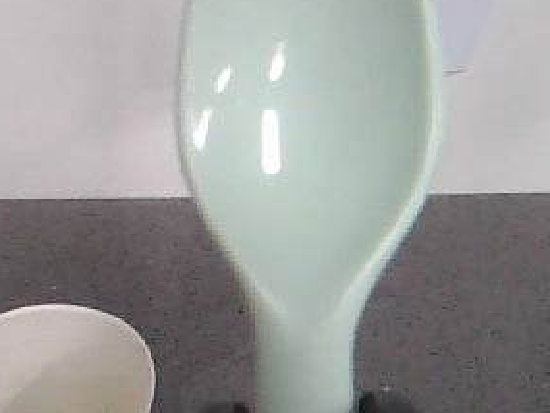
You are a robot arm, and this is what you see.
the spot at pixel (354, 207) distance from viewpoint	0.122 m
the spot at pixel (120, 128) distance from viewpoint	0.648 m
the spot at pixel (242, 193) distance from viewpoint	0.124 m
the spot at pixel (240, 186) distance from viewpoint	0.125 m
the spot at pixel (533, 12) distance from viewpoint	0.648 m
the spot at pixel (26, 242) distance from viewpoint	0.636 m
